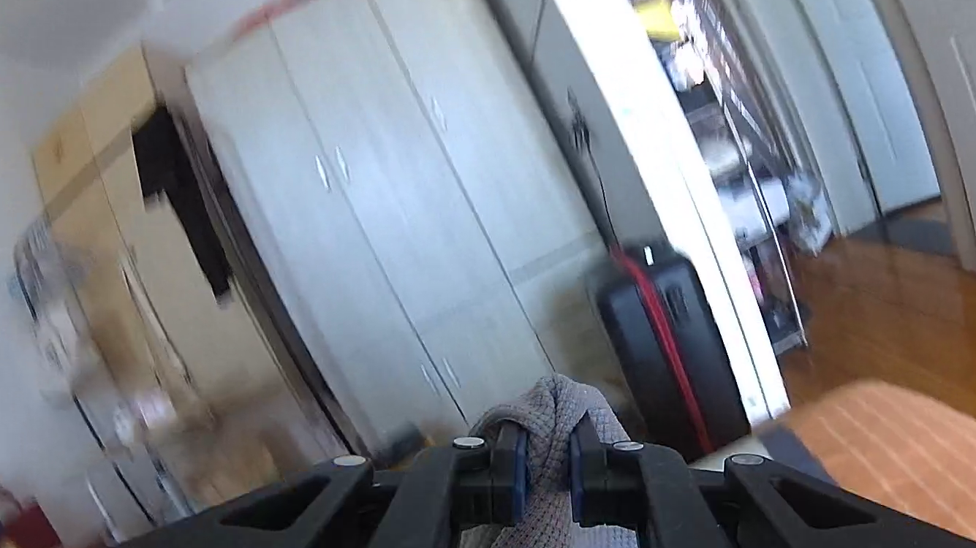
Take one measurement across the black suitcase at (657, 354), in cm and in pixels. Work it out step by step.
True span ≈ 20.9 cm
Edges: (622, 369), (717, 331)
Span in pixels = sqrt((717 - 622)^2 + (369 - 331)^2) = 102 px
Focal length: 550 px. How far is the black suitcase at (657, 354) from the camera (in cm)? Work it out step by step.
Depth = focal length * true span / span in pixels = 550 * 20.9 / 102 = 112.7 cm
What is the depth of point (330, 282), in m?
1.660
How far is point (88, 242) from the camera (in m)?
1.556
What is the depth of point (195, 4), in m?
1.572
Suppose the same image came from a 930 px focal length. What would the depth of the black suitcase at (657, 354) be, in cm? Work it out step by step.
Depth = focal length * true span / span in pixels = 930 * 20.9 / 102 = 190.6 cm
